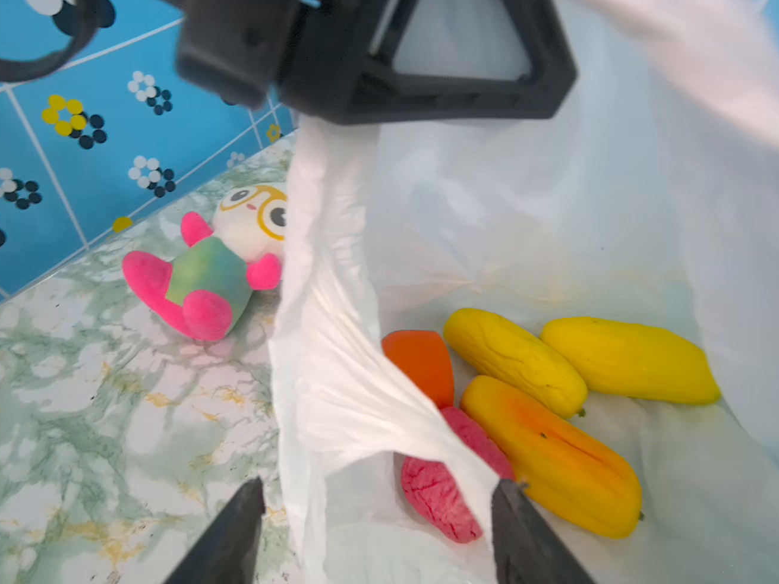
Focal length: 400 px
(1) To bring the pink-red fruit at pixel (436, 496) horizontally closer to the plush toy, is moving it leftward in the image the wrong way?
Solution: No
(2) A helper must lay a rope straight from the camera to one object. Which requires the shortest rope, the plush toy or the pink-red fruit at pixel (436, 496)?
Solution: The pink-red fruit
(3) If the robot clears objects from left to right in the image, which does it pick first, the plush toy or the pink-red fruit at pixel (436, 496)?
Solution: The plush toy
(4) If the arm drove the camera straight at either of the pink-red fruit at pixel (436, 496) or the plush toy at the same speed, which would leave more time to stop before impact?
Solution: The plush toy
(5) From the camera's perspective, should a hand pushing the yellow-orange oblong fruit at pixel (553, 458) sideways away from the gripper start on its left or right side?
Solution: Left
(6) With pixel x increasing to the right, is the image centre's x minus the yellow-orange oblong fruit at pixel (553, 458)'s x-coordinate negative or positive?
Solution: Negative
